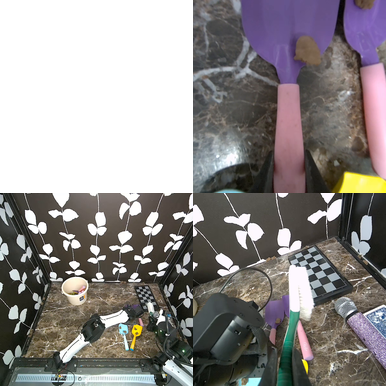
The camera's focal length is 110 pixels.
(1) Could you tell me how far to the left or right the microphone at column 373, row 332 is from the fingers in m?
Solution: 0.196 to the right
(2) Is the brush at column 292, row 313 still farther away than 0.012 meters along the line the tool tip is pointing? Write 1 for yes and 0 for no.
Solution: 1
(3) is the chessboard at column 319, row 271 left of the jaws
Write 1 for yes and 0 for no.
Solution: 0
